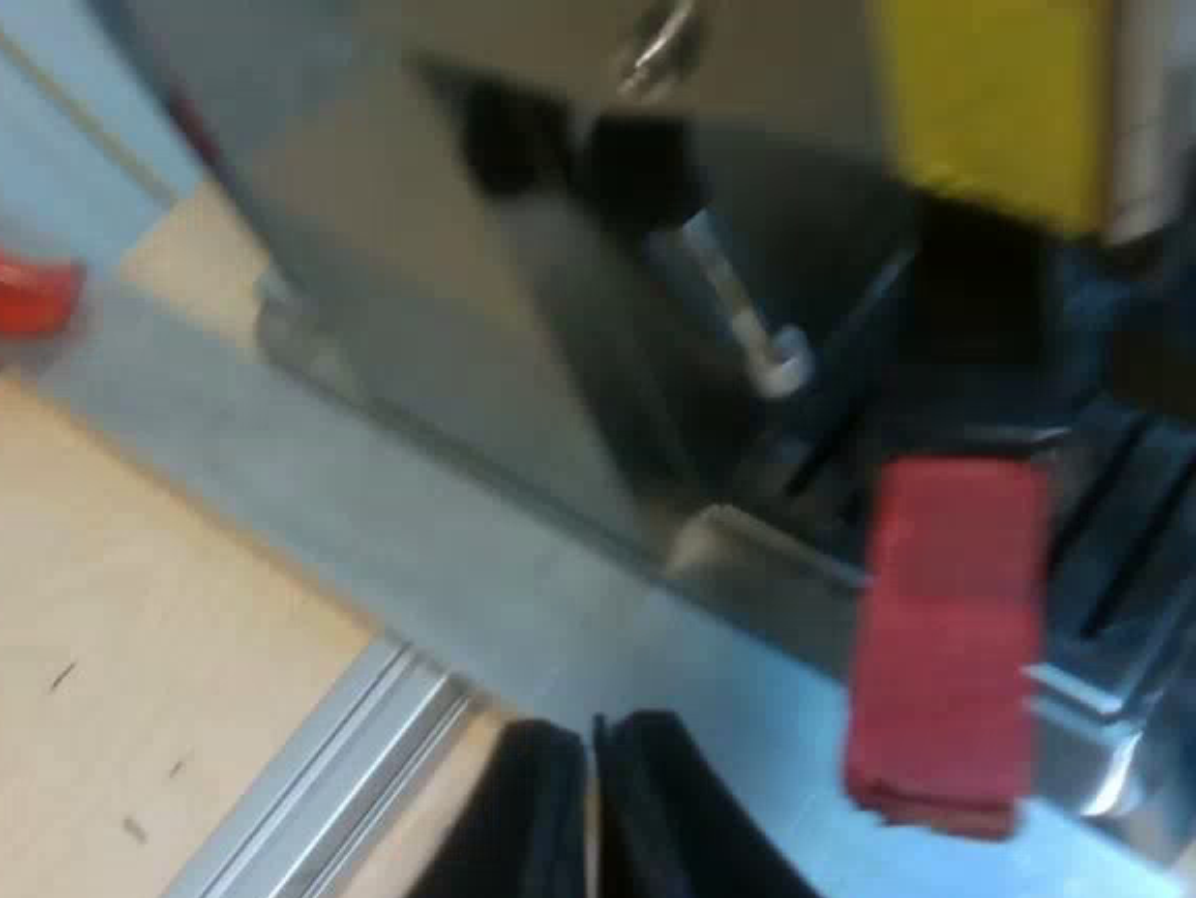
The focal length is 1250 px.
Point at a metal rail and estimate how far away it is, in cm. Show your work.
Position in the image: (286, 807)
Edge pixels: (236, 805), (335, 887)
Apparent size = √((335 - 236)² + (887 - 805)²) = 129 px
Real size ≈ 3.8 cm
Distance = focal length · real size / apparent size = 1250 · 3.8 / 129 = 36.8 cm
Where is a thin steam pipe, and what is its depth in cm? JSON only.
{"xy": [741, 311], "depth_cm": 29.4}
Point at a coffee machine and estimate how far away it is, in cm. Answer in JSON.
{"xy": [493, 311], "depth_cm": 27.5}
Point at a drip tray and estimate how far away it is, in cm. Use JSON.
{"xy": [1114, 601], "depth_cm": 29.3}
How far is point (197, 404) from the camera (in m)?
0.419
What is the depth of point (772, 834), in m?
0.090
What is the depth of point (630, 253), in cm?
26.2
